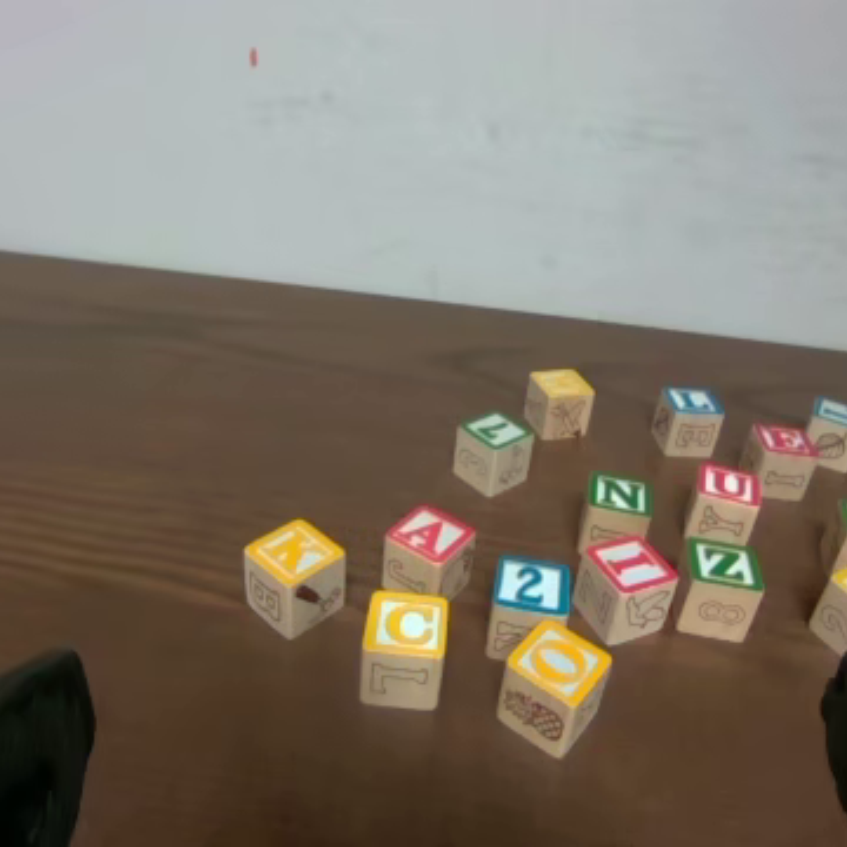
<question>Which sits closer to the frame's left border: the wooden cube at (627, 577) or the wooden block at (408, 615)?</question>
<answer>The wooden block</answer>
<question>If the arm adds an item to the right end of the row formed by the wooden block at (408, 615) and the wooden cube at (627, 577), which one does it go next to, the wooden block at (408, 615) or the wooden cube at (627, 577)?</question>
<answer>The wooden cube</answer>
